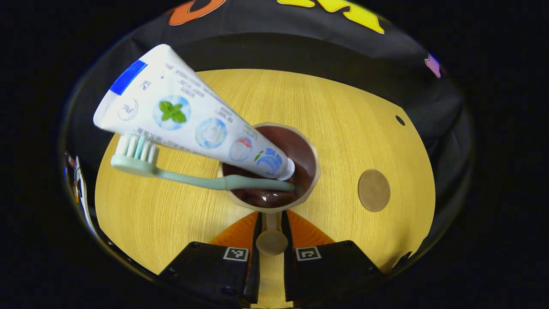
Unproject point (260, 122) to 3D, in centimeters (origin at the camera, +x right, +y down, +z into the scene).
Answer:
(-2.9, -8.9, 29.3)

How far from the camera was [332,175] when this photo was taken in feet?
0.81

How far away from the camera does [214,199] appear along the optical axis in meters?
0.20

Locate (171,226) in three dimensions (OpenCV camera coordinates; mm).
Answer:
(-183, 139, 167)

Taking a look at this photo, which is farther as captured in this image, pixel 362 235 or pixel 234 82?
pixel 234 82

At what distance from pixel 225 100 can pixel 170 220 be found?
0.34 meters

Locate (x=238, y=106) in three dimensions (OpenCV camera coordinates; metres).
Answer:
(-0.088, -0.147, 0.314)

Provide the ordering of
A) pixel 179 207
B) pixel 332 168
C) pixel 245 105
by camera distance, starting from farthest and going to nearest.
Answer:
pixel 245 105, pixel 332 168, pixel 179 207

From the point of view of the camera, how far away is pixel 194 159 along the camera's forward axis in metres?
0.23

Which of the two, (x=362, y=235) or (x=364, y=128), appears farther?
(x=364, y=128)

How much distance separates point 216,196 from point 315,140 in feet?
0.77

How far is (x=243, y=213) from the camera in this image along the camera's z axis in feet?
0.65

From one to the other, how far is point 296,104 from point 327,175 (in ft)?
0.74

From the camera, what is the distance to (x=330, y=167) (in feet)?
0.83

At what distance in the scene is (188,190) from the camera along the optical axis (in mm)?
204

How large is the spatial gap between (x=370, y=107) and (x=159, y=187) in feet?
2.23

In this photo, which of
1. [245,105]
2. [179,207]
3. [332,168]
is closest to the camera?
[179,207]

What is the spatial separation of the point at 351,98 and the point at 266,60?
32.5 cm

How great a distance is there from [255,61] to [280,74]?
4.10 inches

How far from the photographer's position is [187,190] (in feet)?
0.67

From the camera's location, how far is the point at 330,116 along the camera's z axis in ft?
1.07

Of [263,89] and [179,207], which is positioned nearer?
[179,207]

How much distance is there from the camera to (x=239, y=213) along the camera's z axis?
0.20m
